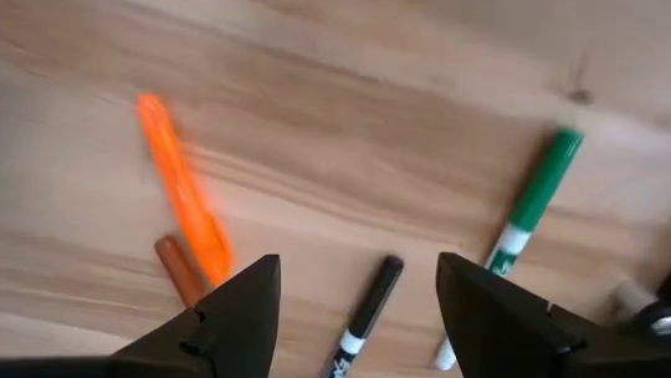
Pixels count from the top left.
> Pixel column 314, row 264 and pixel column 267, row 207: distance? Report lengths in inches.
Approximately 1.5in.
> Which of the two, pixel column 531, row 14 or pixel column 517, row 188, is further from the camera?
Pixel column 517, row 188.
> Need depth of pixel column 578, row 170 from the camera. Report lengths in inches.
Approximately 7.1in.
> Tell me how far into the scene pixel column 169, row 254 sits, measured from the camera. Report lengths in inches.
Approximately 7.3in.
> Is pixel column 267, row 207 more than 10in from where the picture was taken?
No.
